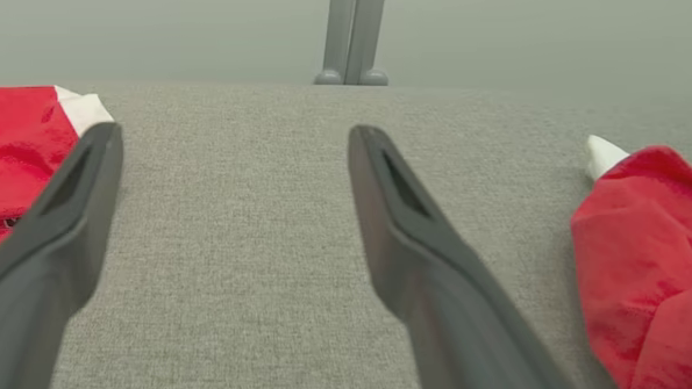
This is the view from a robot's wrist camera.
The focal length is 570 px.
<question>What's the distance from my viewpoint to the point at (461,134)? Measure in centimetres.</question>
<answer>42.3 centimeters</answer>
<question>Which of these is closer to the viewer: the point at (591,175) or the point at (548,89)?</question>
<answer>The point at (591,175)</answer>
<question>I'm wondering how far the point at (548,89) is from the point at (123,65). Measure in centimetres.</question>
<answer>61.5 centimeters</answer>
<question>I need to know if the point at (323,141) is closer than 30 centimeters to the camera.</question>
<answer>Nope</answer>
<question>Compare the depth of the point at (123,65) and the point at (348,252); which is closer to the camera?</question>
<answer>The point at (348,252)</answer>
